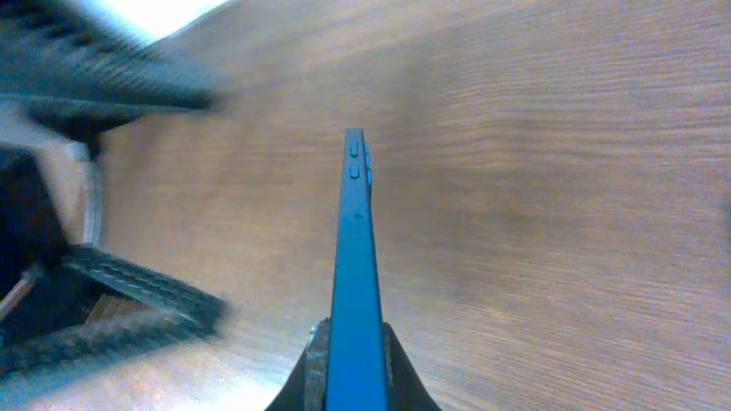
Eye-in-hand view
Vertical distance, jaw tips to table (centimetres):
13
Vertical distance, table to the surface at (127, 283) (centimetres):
15
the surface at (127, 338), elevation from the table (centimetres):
15
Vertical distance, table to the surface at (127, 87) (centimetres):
19
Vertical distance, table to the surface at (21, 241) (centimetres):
18
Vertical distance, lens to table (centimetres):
21
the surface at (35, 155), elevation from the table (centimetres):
19
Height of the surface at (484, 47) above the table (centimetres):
0
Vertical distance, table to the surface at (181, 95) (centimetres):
18
